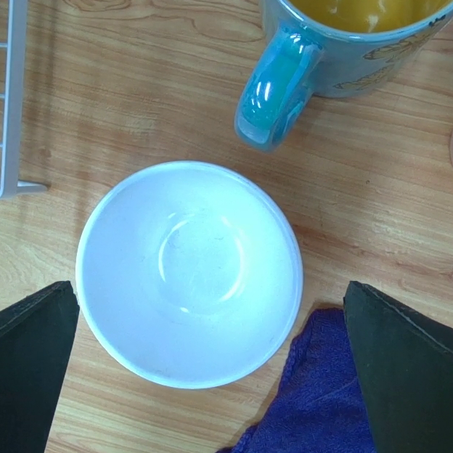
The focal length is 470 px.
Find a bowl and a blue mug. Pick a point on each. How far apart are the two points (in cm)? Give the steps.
Bowl: at (189, 272), depth ≈ 28.6 cm
Blue mug: at (324, 62), depth ≈ 18.6 cm
Offset across the image ≈ 10.8 cm
Depth offset = 28.6 − 18.6 = 10.0 cm
Distance = √(offset across the image² + depth offset²) = √(10.8² + 10.0²) = 14.7 cm
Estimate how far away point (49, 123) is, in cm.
29.9
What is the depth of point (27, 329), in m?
0.111
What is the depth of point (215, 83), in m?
0.280
